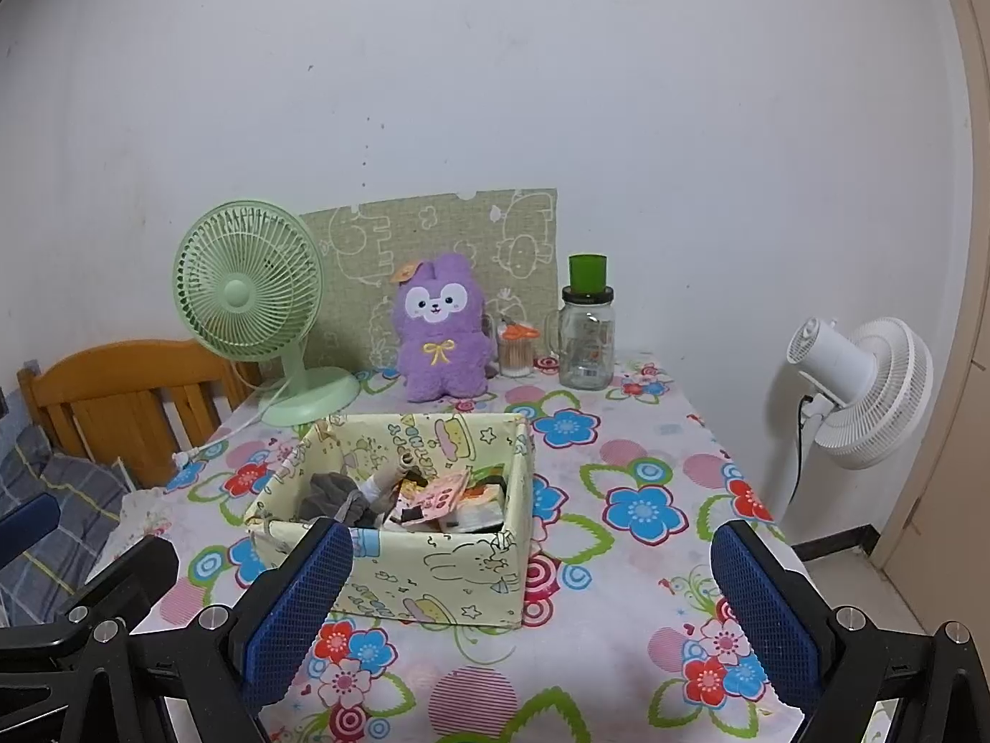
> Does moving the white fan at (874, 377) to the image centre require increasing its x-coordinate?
no
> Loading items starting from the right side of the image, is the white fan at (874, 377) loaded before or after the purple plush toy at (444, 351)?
before
